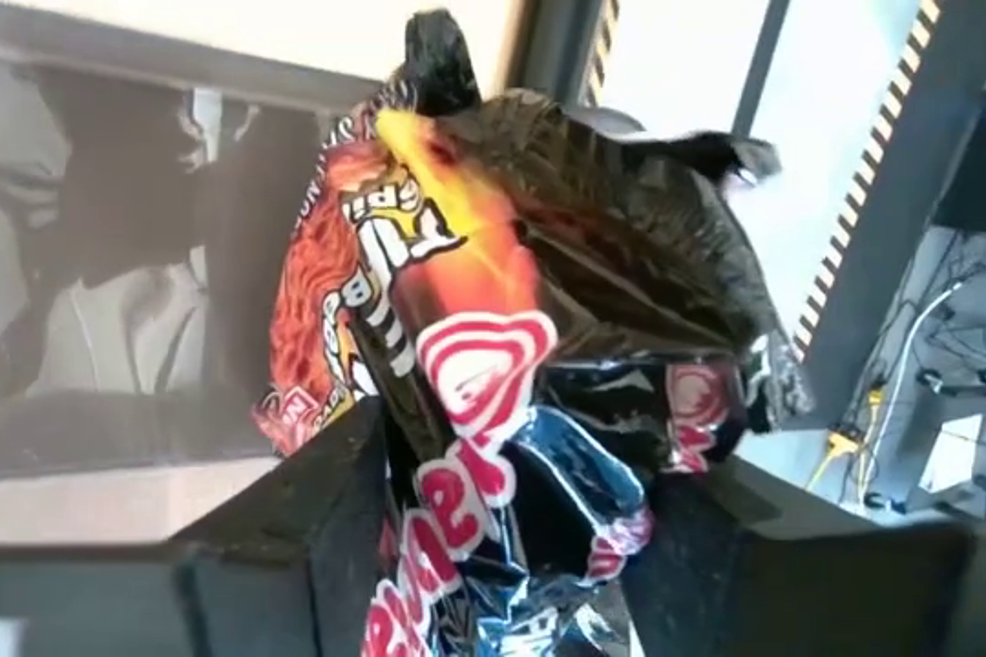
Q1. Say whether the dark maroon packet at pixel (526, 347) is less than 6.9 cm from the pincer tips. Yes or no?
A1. Yes.

